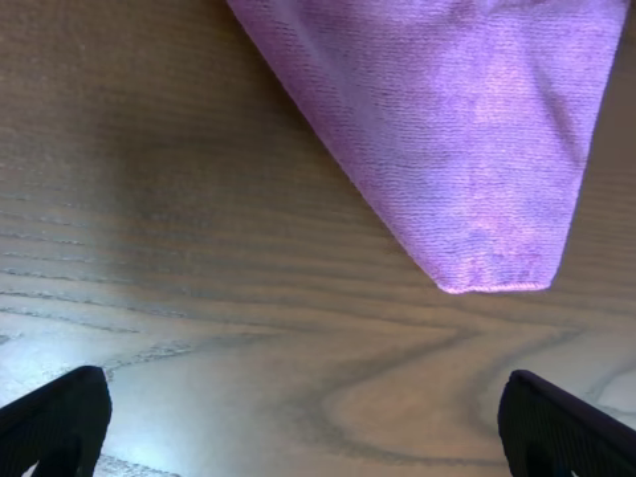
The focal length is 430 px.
<question>lateral/vertical alignment correction for the purple cloth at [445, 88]
Use meters.</question>
<answer>0.069 meters right / 0.047 meters up</answer>
